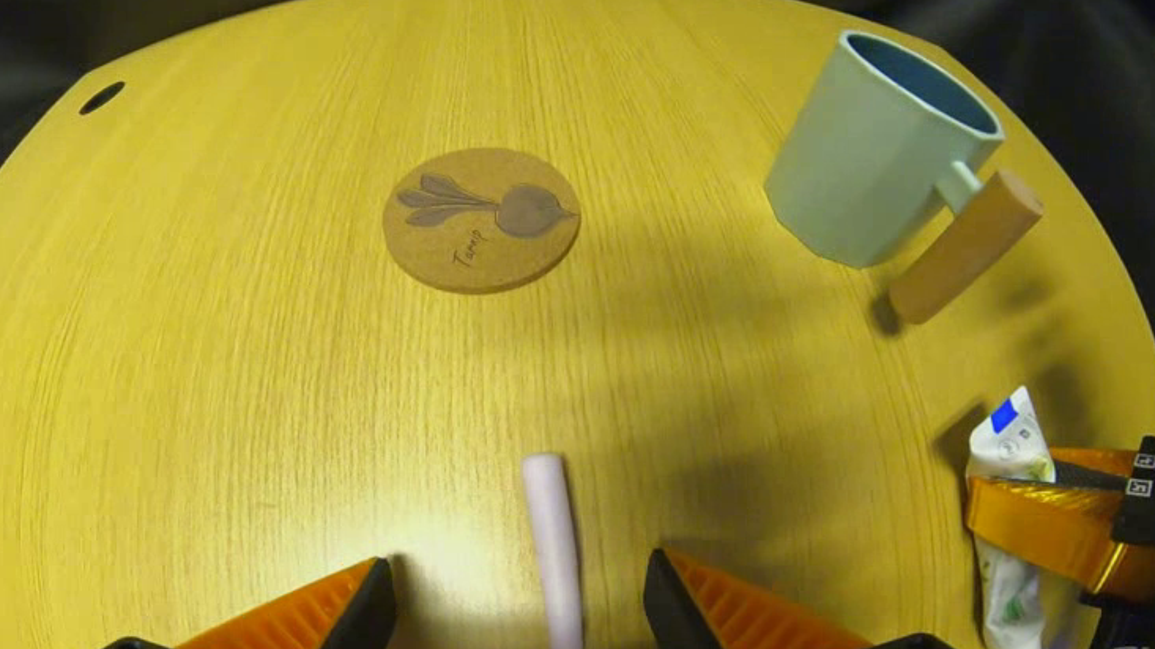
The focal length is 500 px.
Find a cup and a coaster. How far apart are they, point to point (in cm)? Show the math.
Cup: at (894, 136), depth ≈ 11.4 cm
Coaster: at (481, 215), depth ≈ 19.5 cm
Difference across the image ≈ 13.8 cm
Depth difference = 19.5 − 11.4 = 8.1 cm
Distance = √(difference across the image² + depth difference²) = √(13.8² + 8.1²) = 16.0 cm
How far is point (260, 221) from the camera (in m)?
0.20
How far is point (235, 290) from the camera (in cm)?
18.8
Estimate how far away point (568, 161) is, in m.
0.21
